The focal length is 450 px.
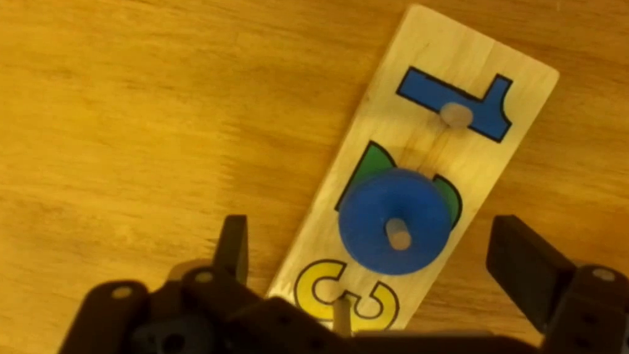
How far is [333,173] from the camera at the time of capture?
17.0cm

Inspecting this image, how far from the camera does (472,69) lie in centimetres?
15.6

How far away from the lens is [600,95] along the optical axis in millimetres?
162

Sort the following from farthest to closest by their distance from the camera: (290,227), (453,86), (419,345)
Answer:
(290,227)
(453,86)
(419,345)

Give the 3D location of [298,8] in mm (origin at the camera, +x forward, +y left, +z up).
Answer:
(157, 6, 58)

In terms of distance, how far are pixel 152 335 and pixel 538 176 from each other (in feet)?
0.468

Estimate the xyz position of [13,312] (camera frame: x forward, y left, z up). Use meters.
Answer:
(0.195, 0.135, -0.061)

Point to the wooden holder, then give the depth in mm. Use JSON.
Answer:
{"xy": [462, 46], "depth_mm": 153}

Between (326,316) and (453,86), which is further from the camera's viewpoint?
(326,316)

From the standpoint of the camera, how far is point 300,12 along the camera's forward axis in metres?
0.157

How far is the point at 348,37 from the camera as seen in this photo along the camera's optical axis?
0.522 ft

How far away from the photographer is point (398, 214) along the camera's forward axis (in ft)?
0.519

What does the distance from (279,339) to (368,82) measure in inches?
4.14

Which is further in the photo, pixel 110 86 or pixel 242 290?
pixel 110 86

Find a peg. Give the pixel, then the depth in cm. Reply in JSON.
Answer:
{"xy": [398, 235], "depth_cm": 15.0}

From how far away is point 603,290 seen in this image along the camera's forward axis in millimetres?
114

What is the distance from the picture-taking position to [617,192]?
172 mm

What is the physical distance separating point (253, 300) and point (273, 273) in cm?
8.6

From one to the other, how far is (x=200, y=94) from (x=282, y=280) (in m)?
0.079
